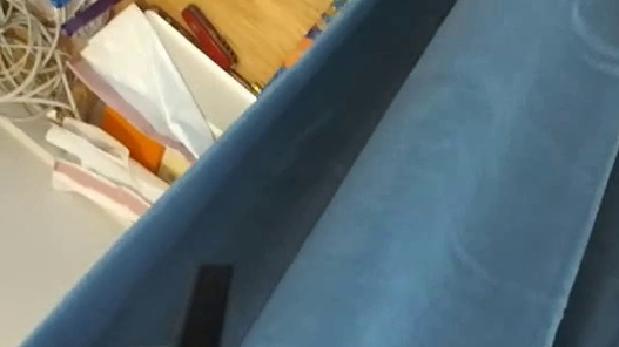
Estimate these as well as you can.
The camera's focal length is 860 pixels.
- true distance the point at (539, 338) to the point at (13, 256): 34in.
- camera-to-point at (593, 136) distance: 16in.
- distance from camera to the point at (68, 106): 44in.
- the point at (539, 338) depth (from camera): 12in.
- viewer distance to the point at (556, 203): 14in.
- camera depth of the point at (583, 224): 14in.
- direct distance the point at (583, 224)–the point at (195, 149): 29in.
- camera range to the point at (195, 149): 42in.
